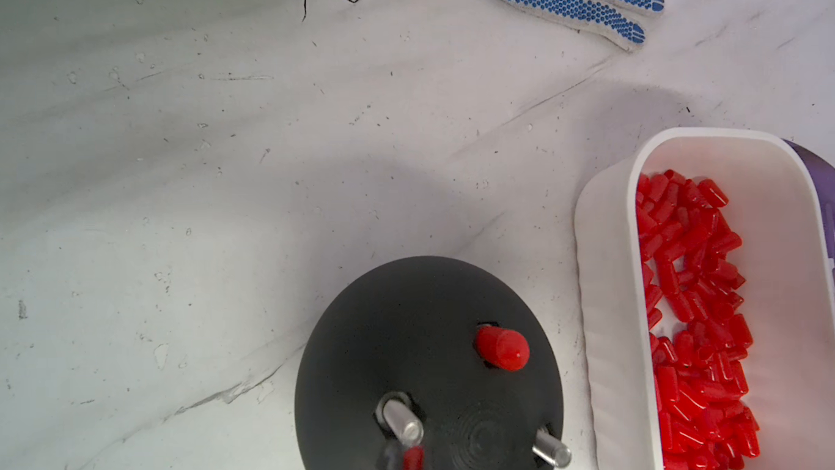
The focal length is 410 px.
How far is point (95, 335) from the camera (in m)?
0.207
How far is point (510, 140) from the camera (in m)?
0.289
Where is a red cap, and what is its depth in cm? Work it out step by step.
Pixel: (502, 347)
Edges: (475, 341), (529, 355)
Size in pixels = sqrt((529 - 475)^2 + (355 - 341)^2) = 56 px
Real size ≈ 1.8 cm
Distance from the camera = focal length * real size / size in pixels = 410 * 1.8 / 56 = 13.2 cm
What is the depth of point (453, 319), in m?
0.150
